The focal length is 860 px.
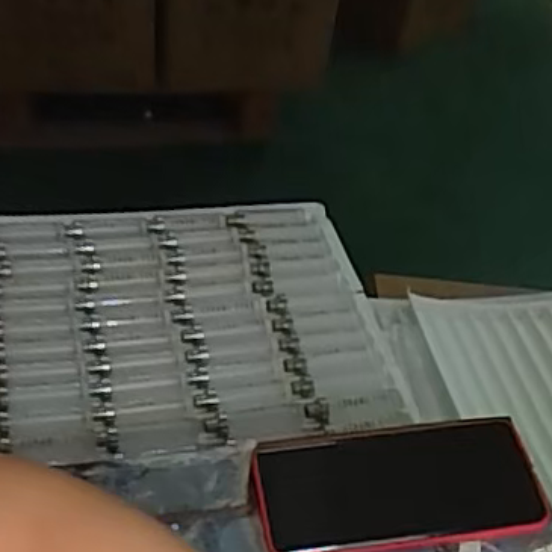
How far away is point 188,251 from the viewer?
2.963ft

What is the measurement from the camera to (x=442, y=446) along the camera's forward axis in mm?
502

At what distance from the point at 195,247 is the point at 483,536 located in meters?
0.519

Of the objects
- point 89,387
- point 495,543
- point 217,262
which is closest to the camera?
point 495,543

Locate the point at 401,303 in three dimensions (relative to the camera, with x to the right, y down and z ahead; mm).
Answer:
(164, 36, 1123)

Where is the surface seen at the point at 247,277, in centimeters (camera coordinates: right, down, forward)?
(-2.9, 0.2, 88.3)

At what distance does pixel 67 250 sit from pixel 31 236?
0.039m

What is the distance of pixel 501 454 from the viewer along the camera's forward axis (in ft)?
1.632

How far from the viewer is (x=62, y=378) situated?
0.751 m

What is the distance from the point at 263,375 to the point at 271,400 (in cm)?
2.8

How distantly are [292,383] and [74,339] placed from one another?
0.672ft

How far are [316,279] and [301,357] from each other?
13.0cm

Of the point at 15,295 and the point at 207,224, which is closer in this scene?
the point at 15,295

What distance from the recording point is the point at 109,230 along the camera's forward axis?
0.908 meters

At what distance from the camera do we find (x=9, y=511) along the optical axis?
28.0 cm

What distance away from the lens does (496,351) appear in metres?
1.001

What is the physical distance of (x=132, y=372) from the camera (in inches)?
30.09

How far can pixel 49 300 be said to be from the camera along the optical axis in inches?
32.37

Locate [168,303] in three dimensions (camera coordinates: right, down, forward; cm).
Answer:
(-10.4, 2.7, 83.7)

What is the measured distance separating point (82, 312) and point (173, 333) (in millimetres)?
88

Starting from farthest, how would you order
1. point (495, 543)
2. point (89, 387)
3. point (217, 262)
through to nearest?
point (217, 262), point (89, 387), point (495, 543)

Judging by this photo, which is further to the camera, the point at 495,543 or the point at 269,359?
the point at 269,359
